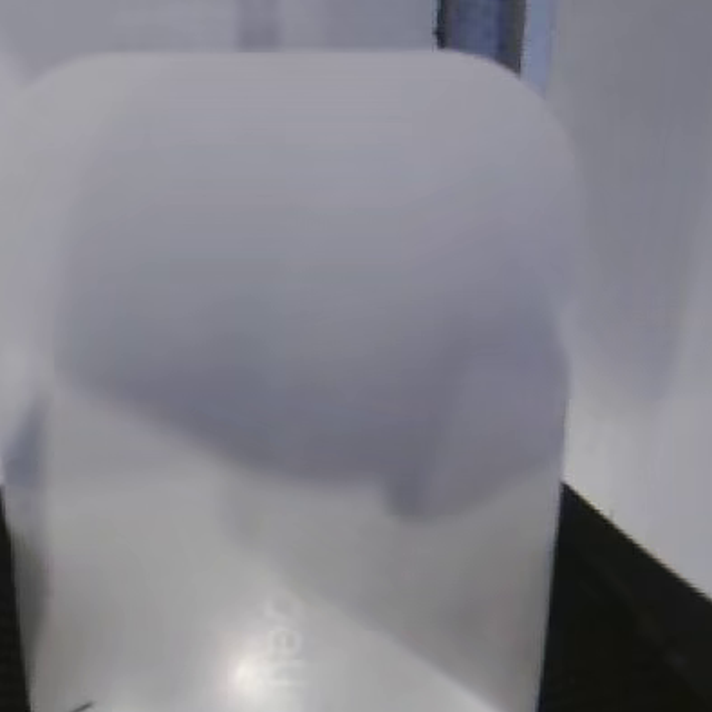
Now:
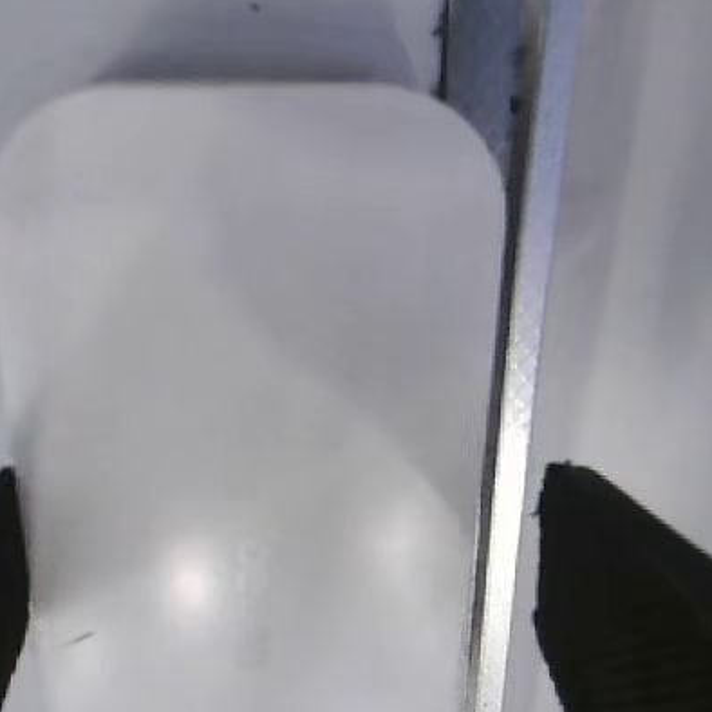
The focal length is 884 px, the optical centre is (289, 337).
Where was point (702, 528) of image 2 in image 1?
[683, 397]
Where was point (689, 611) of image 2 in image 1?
on the gripper
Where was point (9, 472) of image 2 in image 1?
on the gripper
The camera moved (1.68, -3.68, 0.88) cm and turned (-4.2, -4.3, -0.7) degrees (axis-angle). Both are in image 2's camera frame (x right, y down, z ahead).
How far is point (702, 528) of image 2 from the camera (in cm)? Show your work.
Match in image 1: (683, 397)
Lens distortion: small
Corrected for the turn = (683, 397) rotated by (4.2, 4.3, 0.7) degrees = (764, 338)
Parallax in y = 338 - 528 = -190 px
Pixels from centre = 338 - 337 = 1 px
Depth = (focal length * move down - pixels from centre * move ahead) / parallax = (884 * (-3.68) - 1 * 0.88) / (-190) = (-3253.12 - 0.88) / (-190) = -3254 / (-190) = 17.1 cm
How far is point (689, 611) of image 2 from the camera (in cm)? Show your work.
Match in image 1: it moves with the camera, so can't triangulate
Estimated depth ≈ 8.2 cm
